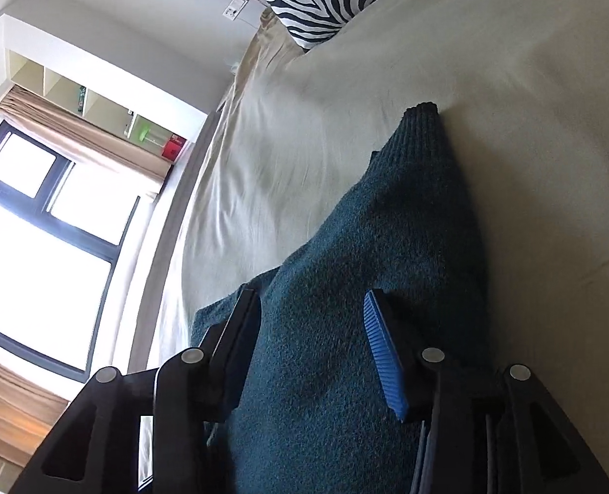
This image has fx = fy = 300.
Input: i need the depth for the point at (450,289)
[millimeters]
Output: 111 millimeters
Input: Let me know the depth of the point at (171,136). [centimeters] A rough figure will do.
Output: 206 centimeters
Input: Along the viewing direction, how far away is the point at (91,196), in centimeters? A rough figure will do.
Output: 202 centimeters
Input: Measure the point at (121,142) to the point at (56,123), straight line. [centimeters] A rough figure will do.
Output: 65 centimeters
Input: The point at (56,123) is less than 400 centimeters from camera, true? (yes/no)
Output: yes
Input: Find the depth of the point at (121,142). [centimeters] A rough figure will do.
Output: 198 centimeters
